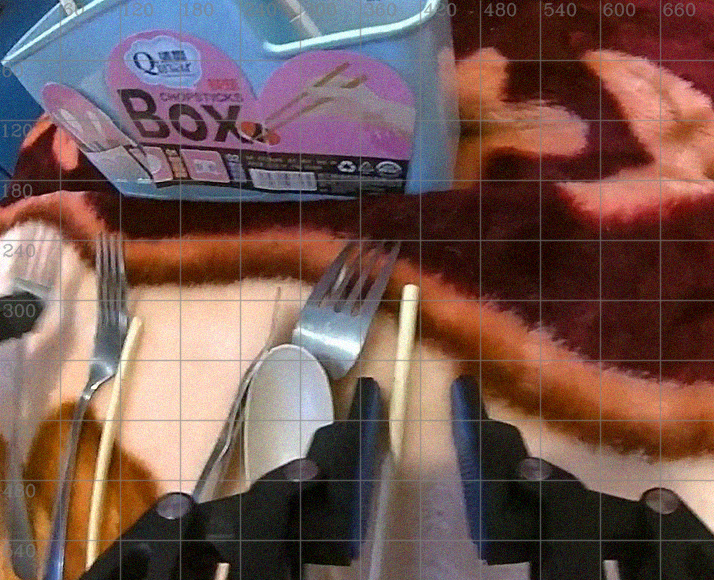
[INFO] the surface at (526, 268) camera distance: 13 cm
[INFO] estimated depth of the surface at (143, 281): 17 cm
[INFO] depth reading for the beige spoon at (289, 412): 12 cm
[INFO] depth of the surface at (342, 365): 13 cm
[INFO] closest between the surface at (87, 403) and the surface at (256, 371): the surface at (256, 371)
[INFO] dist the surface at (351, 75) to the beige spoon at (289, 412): 10 cm
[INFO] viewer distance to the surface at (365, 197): 16 cm
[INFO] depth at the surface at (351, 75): 11 cm
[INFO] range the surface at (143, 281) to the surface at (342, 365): 10 cm
